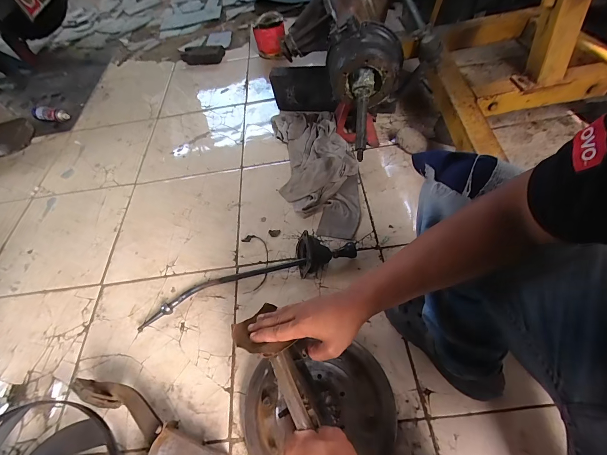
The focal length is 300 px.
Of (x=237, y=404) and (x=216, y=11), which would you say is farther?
(x=216, y=11)

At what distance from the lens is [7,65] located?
1435 millimetres

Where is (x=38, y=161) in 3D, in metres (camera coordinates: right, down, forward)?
(-1.032, -0.257, 1.160)

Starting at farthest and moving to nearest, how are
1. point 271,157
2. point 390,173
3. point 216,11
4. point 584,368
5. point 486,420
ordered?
point 216,11 > point 271,157 > point 390,173 > point 486,420 > point 584,368

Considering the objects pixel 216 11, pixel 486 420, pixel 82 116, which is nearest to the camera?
pixel 486 420

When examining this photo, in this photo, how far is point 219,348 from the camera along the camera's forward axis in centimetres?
72.1

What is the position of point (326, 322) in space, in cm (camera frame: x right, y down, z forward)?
(3.1, 12.5, 39.2)

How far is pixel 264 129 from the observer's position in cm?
112.4

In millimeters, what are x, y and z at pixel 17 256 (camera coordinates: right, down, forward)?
(-877, 90, 912)

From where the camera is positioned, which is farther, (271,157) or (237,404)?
(271,157)

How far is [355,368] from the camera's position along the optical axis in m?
0.63

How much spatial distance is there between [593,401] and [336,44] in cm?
74.4

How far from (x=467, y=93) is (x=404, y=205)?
332 millimetres

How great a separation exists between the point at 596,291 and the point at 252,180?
888 millimetres

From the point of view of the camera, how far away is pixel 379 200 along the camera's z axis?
0.90 meters

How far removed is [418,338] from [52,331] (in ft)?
3.00

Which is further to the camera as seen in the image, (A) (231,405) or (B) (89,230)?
(B) (89,230)

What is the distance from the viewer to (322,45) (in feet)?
3.21

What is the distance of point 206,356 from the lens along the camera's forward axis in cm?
71.4

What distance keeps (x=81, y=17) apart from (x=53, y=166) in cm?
134.0

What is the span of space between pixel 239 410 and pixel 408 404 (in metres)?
0.36

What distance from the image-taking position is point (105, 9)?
6.035 feet

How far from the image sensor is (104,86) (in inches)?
55.47
